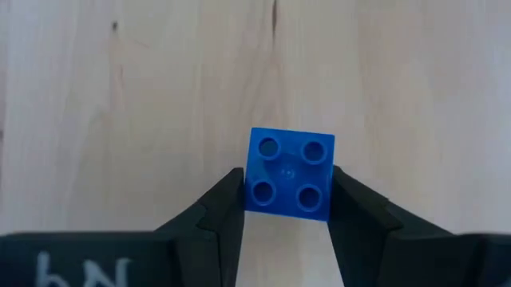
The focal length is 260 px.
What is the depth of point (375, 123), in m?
0.147
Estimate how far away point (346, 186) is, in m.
0.088
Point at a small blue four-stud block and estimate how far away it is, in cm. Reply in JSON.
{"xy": [289, 173], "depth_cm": 9.2}
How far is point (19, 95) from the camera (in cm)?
12.0
